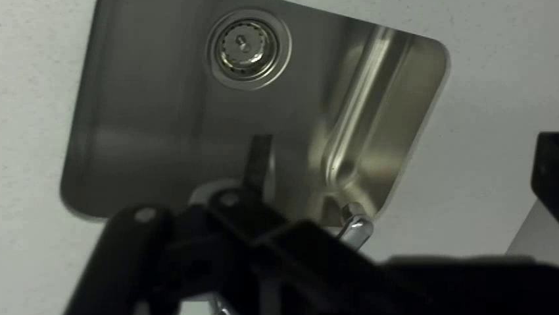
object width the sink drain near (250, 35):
4.2 inches
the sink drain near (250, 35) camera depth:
25.1 inches
